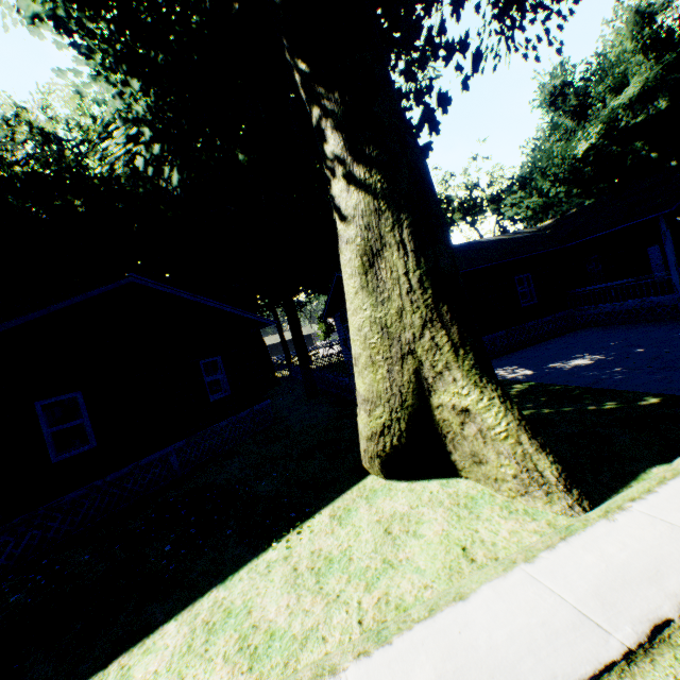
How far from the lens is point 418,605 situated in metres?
3.88

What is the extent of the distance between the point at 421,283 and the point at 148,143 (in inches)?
495

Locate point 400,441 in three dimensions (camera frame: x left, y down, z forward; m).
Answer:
(-1.20, 2.03, 6.80)

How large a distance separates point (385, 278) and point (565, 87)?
54650 millimetres

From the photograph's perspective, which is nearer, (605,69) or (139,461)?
(139,461)

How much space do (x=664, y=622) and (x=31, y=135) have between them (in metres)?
24.2

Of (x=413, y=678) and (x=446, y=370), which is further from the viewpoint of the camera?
(x=446, y=370)

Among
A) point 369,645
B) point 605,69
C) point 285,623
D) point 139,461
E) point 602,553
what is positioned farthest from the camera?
point 605,69

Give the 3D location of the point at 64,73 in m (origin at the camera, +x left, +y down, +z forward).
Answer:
(8.48, -8.18, 10.45)

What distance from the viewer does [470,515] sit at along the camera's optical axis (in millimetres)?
5242

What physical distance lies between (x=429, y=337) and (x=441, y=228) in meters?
2.28

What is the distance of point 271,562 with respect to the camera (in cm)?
543

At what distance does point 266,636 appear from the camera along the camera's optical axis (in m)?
4.05

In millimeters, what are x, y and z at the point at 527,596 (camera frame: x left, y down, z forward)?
(-1955, 2675, 3545)

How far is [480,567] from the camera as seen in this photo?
4.20 metres

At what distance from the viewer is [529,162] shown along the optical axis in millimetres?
47469

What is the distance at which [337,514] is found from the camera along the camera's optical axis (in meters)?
6.30

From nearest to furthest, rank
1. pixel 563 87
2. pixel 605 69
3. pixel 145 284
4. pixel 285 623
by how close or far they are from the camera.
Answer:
pixel 285 623 < pixel 145 284 < pixel 605 69 < pixel 563 87

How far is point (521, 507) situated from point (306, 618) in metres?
3.40

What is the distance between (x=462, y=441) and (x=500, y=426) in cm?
84

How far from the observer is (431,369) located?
6.39 metres

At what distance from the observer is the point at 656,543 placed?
12.3 ft

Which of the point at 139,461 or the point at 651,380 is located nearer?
the point at 651,380
